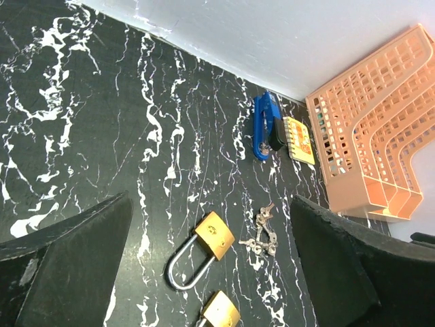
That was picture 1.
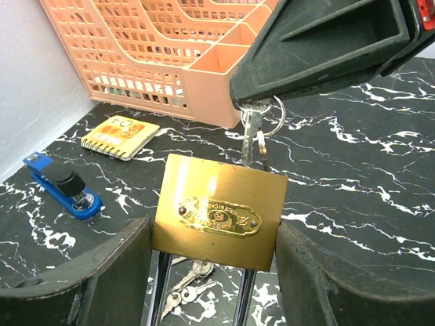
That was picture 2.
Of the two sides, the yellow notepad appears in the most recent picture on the left.
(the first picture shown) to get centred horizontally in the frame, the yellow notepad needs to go left.
